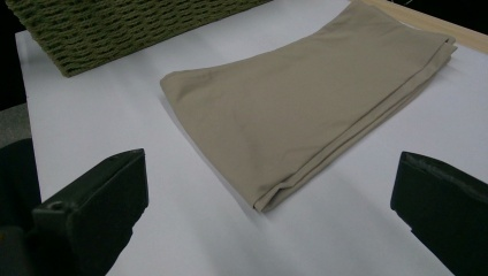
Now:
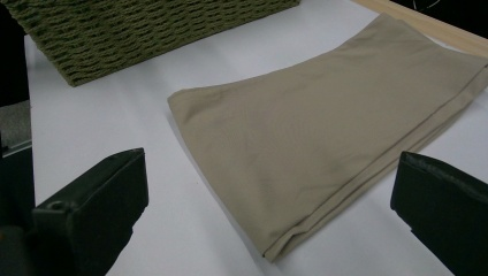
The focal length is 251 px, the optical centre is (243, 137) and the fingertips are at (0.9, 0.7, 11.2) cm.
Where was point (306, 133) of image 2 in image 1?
[290, 106]
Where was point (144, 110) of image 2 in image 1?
[137, 95]
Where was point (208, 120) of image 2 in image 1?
[199, 97]
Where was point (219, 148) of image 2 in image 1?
[210, 121]
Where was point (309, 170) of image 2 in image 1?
[293, 136]
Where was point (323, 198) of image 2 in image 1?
[307, 158]
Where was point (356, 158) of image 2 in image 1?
[335, 123]
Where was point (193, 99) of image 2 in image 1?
[185, 80]
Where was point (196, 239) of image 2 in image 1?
[191, 200]
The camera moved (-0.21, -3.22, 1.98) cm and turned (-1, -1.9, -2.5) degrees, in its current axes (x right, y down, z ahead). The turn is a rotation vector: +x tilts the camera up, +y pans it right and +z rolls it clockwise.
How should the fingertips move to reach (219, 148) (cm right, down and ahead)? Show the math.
Same point in image 1: (210, 121)
Lens distortion: small
With the camera's turn undone = (210, 121) rotated by (1, 1.9, 2.5) degrees = (219, 115)
Shift in y = 115 - 148 = -33 px
Pixels from centre = 115 - 137 = -22 px
Depth = (focal length × move down - pixels from centre × move ahead) / shift = (251 × (-3.22) - (-22) × 1.98) / (-33) = (-808.22 - (-43.56)) / (-33) = -764.66 / (-33) = 23.2 cm
Right of the camera = (x - centre x) × depth / focal length = (219 - 243) × 23.2 / 251 = -2.2 cm
Down from the camera = (y - centre y) × depth / focal length = (148 - 137) × 23.2 / 251 = 1.0 cm
Offset = (right, down, depth) - fingertips = (-2.2, 1.0, 23.2) - (0.9, 0.7, 11.2) = (-3.1, 0.3, 12.0) cm
Is that point where the fingertips would close? no
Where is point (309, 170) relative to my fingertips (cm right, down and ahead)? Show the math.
Same point in image 1: (293, 136)
Lens distortion: small
With the camera's turn undone = (293, 136) rotated by (1, 1.9, 2.5) degrees = (302, 134)
Shift in y = 134 - 170 = -36 px
Pixels from centre = 134 - 137 = -3 px
Depth = (focal length × move down - pixels from centre × move ahead) / shift = (251 × (-3.22) - (-3) × 1.98) / (-36) = (-808.22 - (-5.94)) / (-36) = -802.28 / (-36) = 22.3 cm
Right of the camera = (x - centre x) × depth / focal length = (309 - 243) × 22.3 / 251 = 5.9 cm
Down from the camera = (y - centre y) × depth / focal length = (170 - 137) × 22.3 / 251 = 2.9 cm
Offset = (right, down, depth) - fingertips = (5.9, 2.9, 22.3) - (0.9, 0.7, 11.2) = (5.0, 2.2, 11.1) cm
Is that point where the fingertips would close? no
